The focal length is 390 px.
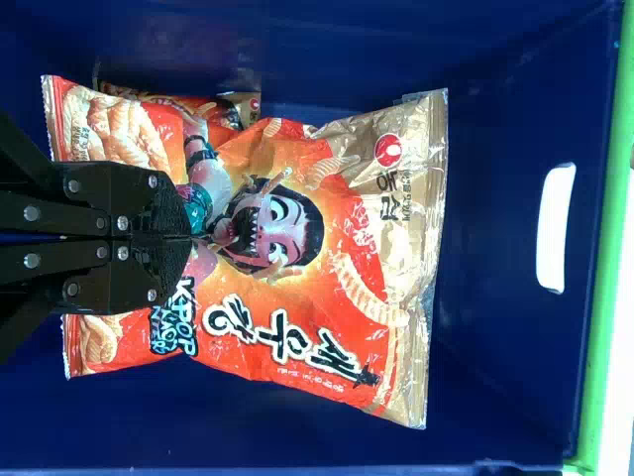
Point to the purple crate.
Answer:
(514, 119)

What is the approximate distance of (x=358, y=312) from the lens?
0.567 ft
